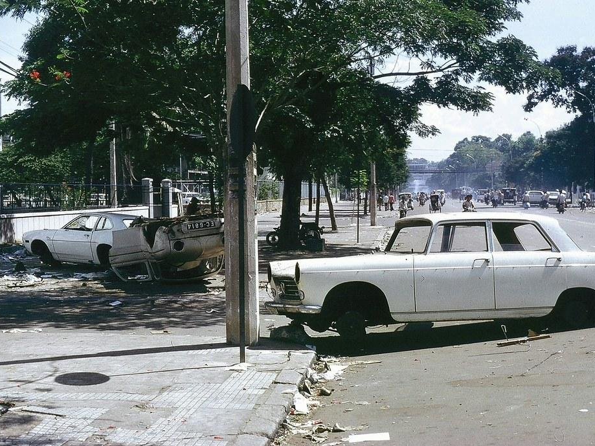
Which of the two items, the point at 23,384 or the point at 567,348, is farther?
the point at 567,348

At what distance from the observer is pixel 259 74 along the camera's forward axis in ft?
55.3

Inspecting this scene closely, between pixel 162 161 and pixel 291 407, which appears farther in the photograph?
pixel 162 161

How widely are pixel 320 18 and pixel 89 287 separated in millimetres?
7160

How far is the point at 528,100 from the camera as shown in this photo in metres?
66.7

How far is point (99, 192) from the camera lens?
3322 centimetres

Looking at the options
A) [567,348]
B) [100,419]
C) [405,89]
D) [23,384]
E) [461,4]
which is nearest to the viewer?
[100,419]

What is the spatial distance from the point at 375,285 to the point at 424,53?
12.2m

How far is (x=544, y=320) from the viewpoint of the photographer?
33.9ft

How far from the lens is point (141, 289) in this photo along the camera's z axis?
1584cm

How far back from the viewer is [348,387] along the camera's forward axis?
24.5 feet

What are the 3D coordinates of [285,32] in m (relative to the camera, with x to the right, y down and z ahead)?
(-0.23, -3.54, 14.74)

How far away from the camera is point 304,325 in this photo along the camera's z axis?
10218 millimetres

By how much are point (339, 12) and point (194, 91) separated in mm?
3433

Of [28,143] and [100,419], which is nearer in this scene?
[100,419]

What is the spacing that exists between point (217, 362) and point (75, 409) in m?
2.13

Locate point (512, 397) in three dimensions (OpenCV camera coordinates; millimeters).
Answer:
(1794, 1459, 6621)

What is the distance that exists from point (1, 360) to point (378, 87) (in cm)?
1754

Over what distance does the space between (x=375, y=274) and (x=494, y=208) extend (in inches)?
2531

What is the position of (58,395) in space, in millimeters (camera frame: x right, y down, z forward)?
(-2009, 1449, 6714)

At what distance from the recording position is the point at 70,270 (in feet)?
64.5

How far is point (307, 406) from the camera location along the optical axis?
6.72 metres

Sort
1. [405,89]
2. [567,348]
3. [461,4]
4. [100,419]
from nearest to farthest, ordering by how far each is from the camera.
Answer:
[100,419] → [567,348] → [461,4] → [405,89]
